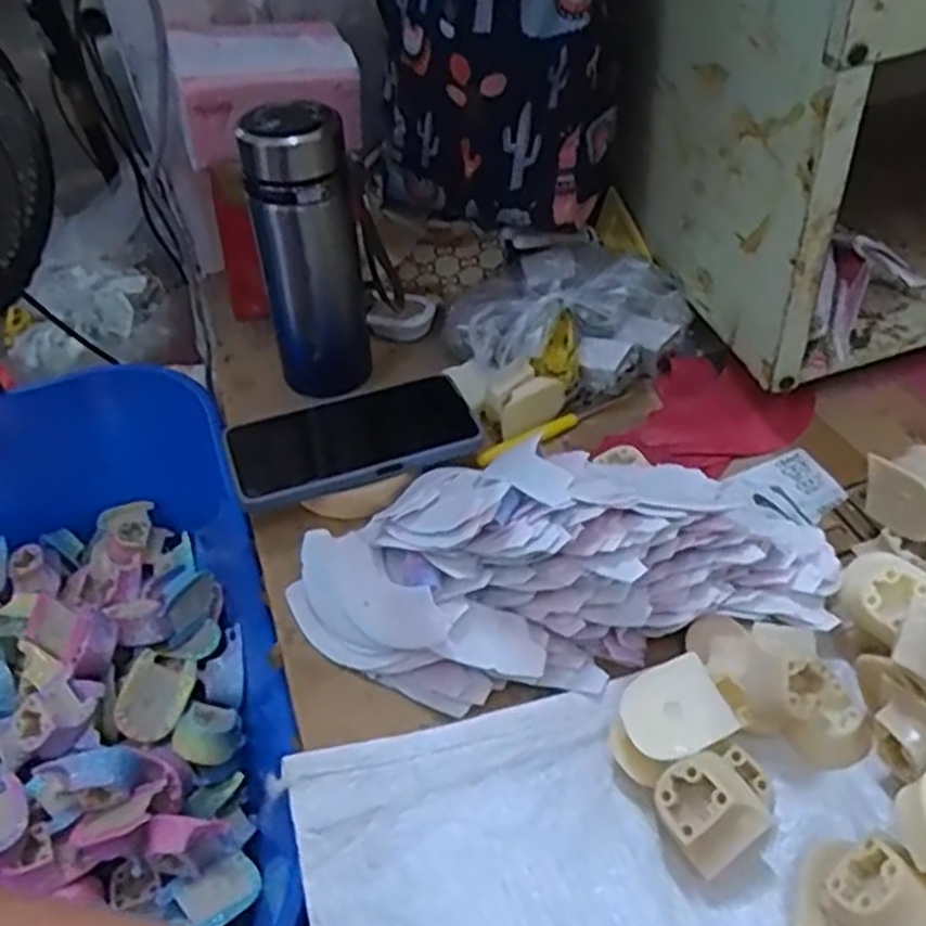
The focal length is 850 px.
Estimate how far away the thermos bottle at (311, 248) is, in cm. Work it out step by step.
Edge pixels: (283, 103), (323, 399)
Actual size ≈ 21.1 cm
Size in the image = √((323 − 283)² + (399 − 103)²) = 299 px
Distance from the camera = focal length × actual size ÷ size in the image = 850 × 21.1 ÷ 299 = 60.0 cm
